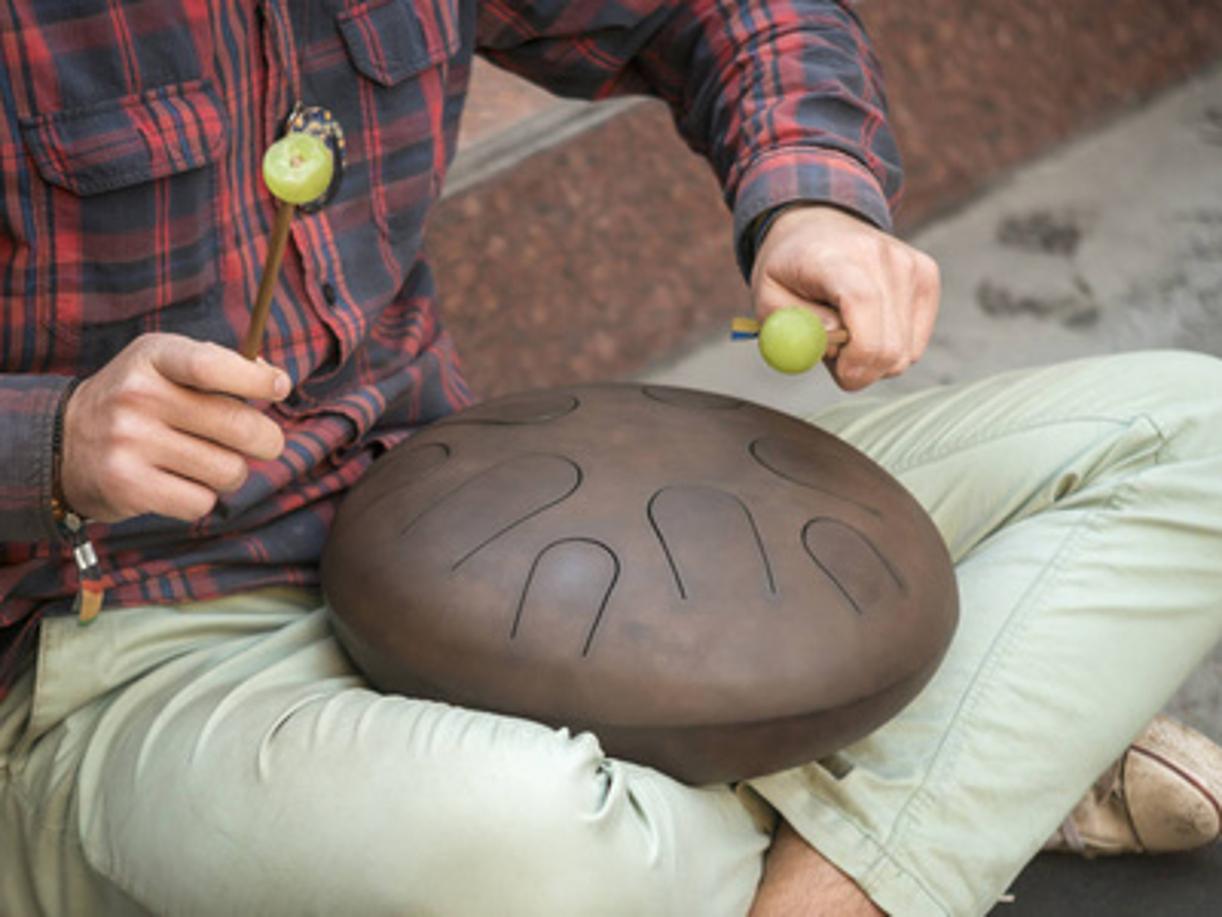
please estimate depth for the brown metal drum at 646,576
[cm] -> Estimated at 113.4 centimetres.
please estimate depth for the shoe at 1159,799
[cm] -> Estimated at 139.5 centimetres.
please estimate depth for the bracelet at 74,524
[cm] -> Estimated at 114.7 centimetres.
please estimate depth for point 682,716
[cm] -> Estimated at 111.9 centimetres.
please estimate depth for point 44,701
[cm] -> Estimated at 123.5 centimetres.
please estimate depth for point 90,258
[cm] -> Estimated at 119.9 centimetres.
